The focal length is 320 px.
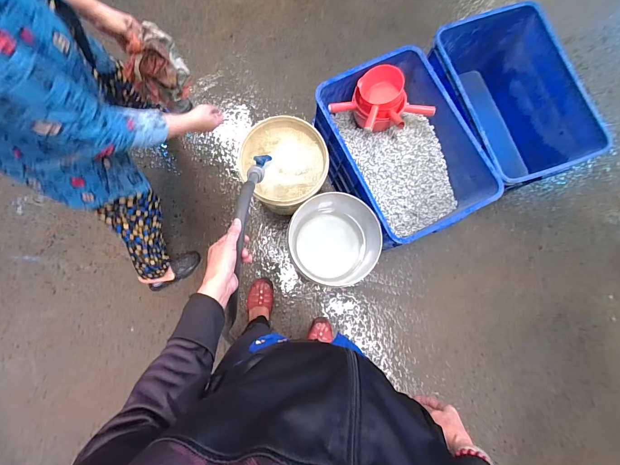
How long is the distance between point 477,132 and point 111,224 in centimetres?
122.5

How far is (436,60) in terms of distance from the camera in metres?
1.177

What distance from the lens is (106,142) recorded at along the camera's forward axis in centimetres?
56.1

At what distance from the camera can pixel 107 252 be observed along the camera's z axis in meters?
1.388

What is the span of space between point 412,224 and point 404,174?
20.3 cm

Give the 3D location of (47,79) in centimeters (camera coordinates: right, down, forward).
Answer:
(-37.0, -21.6, 43.0)

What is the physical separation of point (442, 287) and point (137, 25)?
139.3cm

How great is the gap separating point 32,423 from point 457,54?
2309 millimetres

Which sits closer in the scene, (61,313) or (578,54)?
(61,313)

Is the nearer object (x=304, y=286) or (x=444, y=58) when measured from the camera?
(x=444, y=58)

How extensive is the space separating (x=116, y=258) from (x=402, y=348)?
128.0cm

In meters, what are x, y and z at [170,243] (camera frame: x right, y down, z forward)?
(-0.619, 0.045, 1.405)

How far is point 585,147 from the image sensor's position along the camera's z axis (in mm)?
1108

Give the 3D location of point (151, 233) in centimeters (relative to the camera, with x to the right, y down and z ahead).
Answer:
(-54.0, 0.2, 107.8)

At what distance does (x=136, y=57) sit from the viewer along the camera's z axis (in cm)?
80.4

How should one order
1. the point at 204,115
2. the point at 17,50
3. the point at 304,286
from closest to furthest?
1. the point at 17,50
2. the point at 204,115
3. the point at 304,286

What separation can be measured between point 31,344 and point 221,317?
1.391 metres

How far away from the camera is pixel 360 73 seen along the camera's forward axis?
3.687 ft

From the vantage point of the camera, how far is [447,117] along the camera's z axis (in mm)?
1150

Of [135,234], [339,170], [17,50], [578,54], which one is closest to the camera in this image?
[17,50]

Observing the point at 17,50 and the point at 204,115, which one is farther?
the point at 204,115

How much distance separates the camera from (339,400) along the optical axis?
0.896 ft

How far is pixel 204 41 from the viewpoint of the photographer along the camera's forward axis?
61.45 inches
